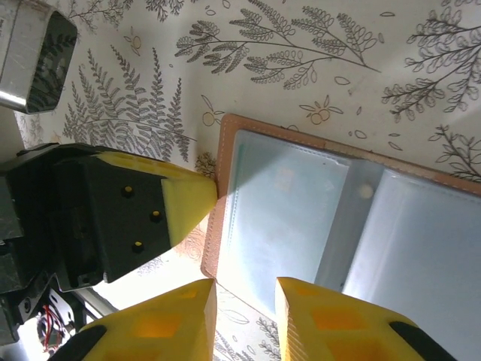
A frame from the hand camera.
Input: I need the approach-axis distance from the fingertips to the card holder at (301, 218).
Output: 4.5 cm.
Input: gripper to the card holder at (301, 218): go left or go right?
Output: Right.
